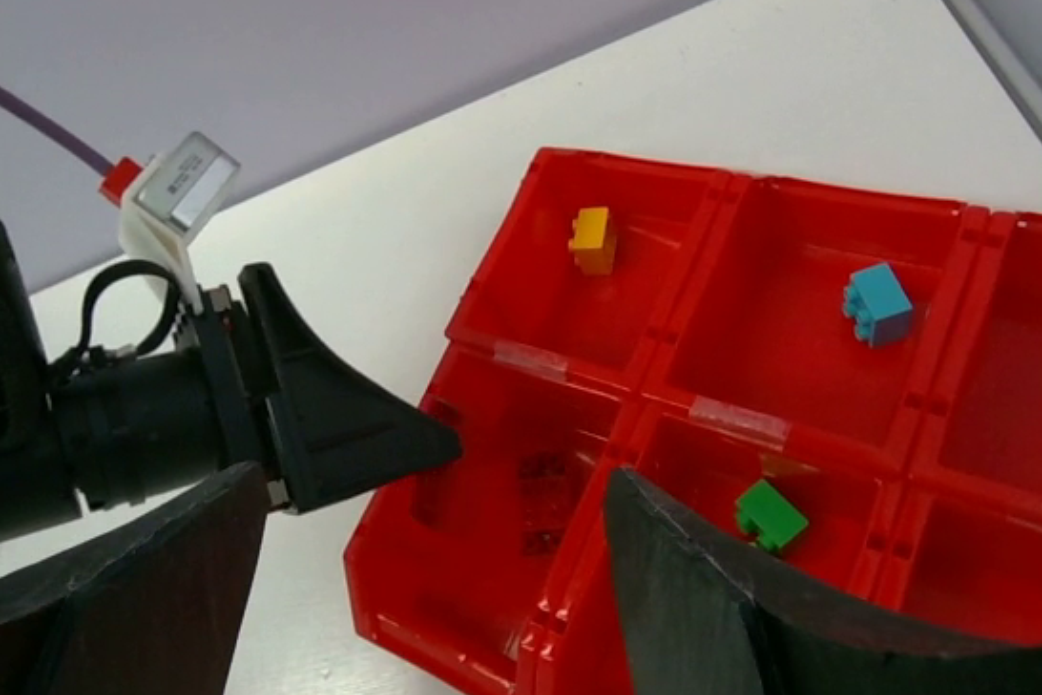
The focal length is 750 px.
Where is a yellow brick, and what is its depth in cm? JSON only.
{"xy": [594, 237], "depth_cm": 47.6}
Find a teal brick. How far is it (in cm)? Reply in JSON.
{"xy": [876, 302], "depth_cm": 38.9}
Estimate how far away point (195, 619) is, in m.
0.114
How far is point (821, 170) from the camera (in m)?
0.469
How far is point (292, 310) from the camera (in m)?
0.286
